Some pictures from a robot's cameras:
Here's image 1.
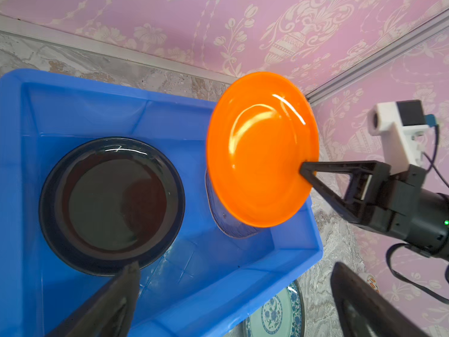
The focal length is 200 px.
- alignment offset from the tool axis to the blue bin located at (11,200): Left 14.6 cm, up 0.5 cm.
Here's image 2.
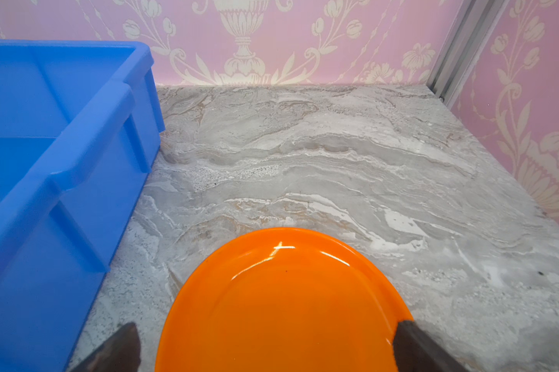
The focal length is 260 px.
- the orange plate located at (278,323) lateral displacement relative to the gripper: Right 1.0 cm.
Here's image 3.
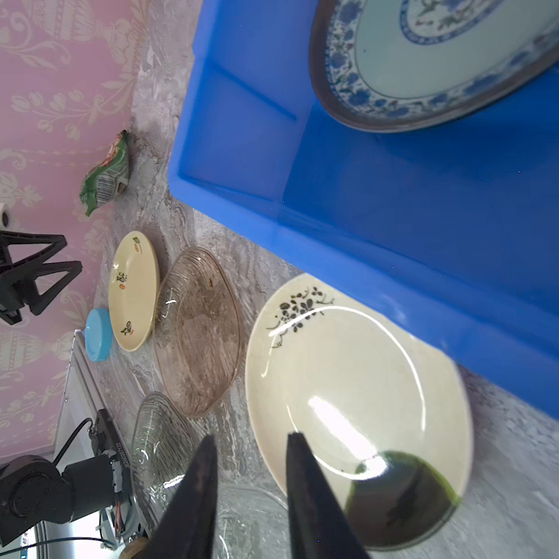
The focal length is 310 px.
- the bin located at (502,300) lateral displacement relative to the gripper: Right 11.9 cm.
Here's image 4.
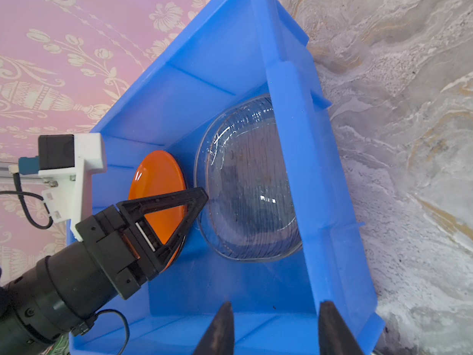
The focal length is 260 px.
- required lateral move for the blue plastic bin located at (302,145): Right.
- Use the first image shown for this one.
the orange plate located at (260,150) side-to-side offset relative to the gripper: Right 3.1 cm.
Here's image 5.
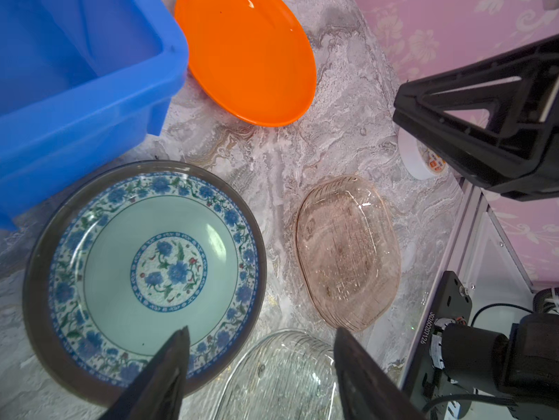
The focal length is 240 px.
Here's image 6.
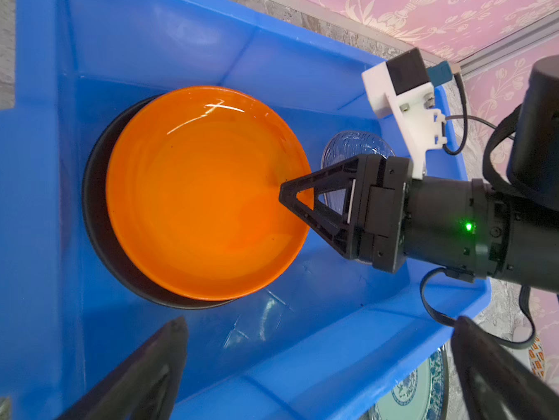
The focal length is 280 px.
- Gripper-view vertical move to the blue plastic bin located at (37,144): Up.
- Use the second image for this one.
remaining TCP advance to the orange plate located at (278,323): 5.3 cm.
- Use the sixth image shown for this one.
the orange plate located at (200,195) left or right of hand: Left.
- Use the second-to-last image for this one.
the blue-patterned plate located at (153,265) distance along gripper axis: 7.5 cm.
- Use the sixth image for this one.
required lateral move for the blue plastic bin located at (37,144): Left.
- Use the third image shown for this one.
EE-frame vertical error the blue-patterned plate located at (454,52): Up 10.7 cm.
